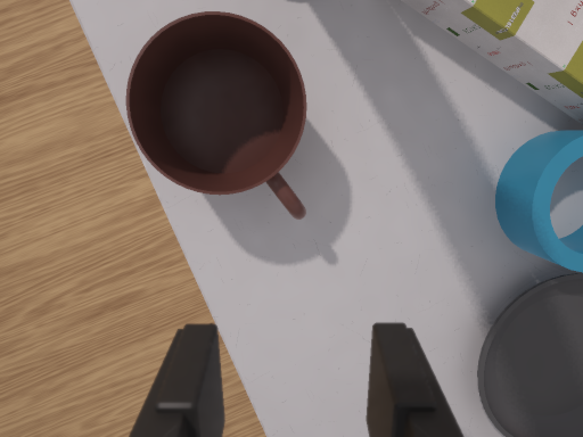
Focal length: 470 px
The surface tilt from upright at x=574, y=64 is 90°.
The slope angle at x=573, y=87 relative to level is 90°.
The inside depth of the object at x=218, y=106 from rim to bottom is 9 centimeters.
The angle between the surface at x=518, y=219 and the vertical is 0°.
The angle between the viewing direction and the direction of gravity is 12°.
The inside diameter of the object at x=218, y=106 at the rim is 9 centimeters.
